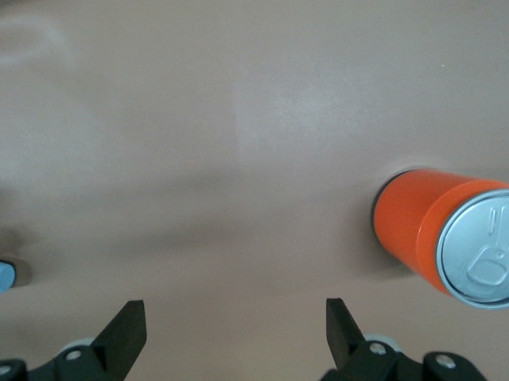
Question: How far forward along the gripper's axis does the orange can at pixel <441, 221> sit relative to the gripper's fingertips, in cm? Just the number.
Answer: 23.9

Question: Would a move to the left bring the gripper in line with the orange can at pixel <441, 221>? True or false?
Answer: false

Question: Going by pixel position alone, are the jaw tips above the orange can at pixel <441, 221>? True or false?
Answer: false

